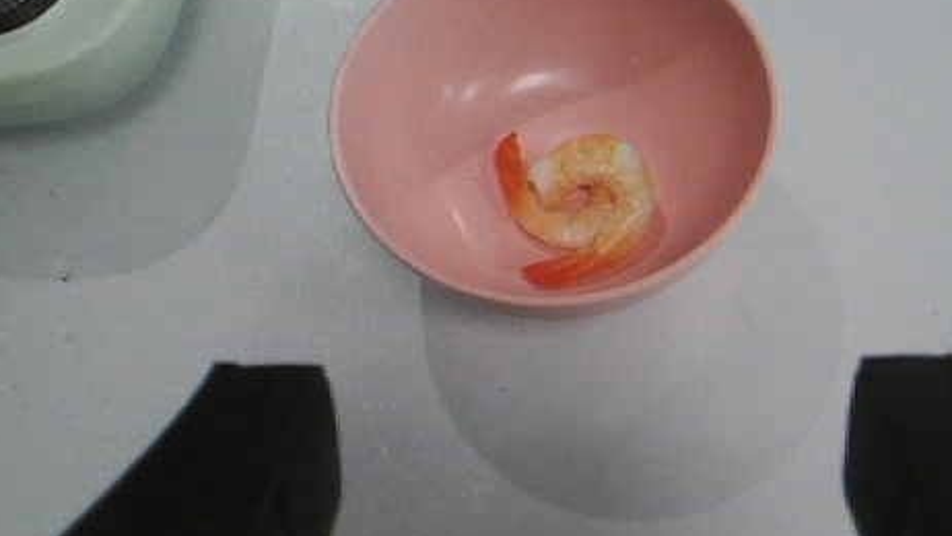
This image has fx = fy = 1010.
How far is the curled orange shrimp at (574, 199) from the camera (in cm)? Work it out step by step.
True size ≈ 4.8 cm
Edge pixels: (512, 215), (650, 181)
Apparent size = √((650 - 512)² + (215 - 181)²) = 142 px
Depth = focal length · true size / apparent size = 1010 · 4.8 / 142 = 34.1 cm
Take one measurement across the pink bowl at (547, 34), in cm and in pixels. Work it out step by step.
True size ≈ 13.2 cm
Edge pixels: (330, 121), (773, 121)
Apparent size = 773 - 330 = 443 px
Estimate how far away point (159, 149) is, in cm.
37.3
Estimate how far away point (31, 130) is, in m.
0.378
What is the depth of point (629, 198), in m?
0.333
